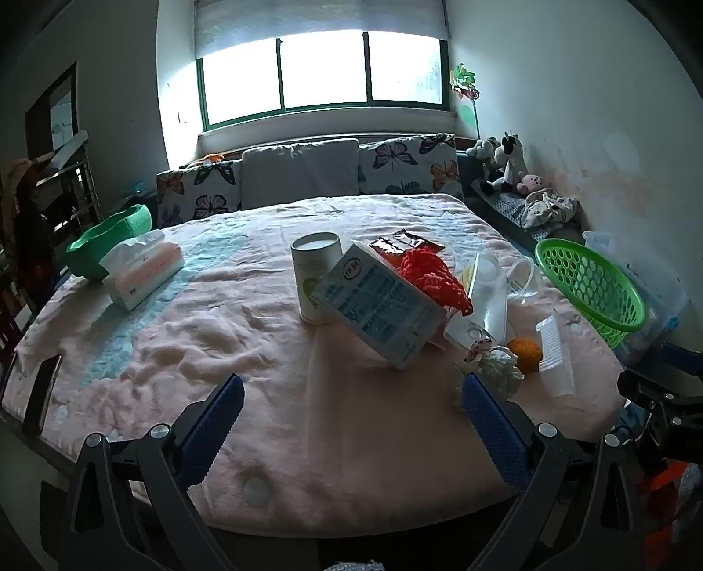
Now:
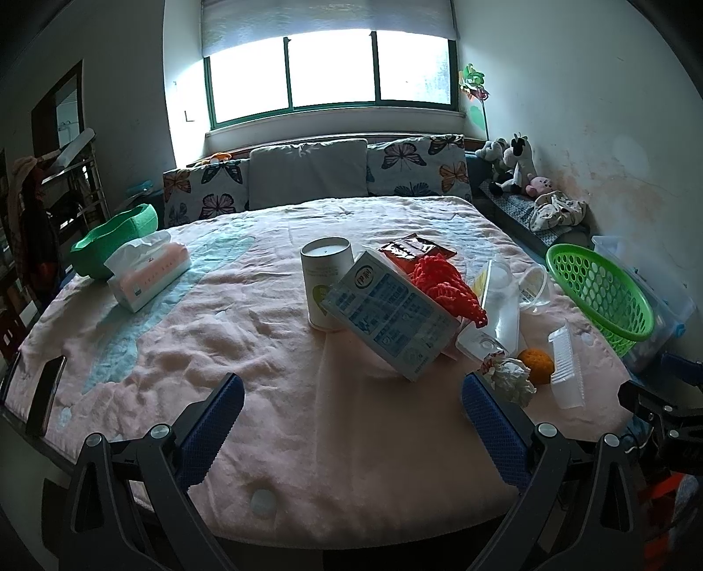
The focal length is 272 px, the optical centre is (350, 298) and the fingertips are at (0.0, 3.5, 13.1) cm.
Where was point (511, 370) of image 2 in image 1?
[498, 356]
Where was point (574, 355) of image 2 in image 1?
[563, 345]
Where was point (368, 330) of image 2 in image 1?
[356, 320]
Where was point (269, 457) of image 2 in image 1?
[260, 445]
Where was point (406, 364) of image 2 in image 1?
[394, 352]
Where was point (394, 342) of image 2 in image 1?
[382, 331]
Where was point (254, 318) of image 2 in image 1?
[246, 313]
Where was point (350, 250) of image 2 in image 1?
[339, 244]
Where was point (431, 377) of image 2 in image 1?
[420, 366]
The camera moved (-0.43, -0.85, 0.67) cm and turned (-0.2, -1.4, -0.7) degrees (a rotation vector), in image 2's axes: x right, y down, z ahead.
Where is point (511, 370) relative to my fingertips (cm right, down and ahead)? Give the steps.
Match in image 1: (498, 356)
Lens distortion: too large to triangulate
Estimated depth ≈ 18.3 cm
Right of the camera ≈ 12.8 cm
Down from the camera ≈ 5.7 cm
From the fingertips = (right, down, depth) − fingertips = (12.8, 5.7, 18.3) − (0.0, 3.5, 13.1) = (12.8, 2.2, 5.2) cm
Is that point where the fingertips would close? no
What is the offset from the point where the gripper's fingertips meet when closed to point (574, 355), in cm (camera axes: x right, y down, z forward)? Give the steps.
Match in image 1: (563, 345)
Lens distortion: too large to triangulate
Estimated depth ≈ 18.0 cm
Right of the camera ≈ 20.4 cm
Down from the camera ≈ 5.2 cm
From the fingertips = (right, down, depth) − fingertips = (20.4, 5.2, 18.0) − (0.0, 3.5, 13.1) = (20.4, 1.7, 4.9) cm
Is that point where the fingertips would close? no
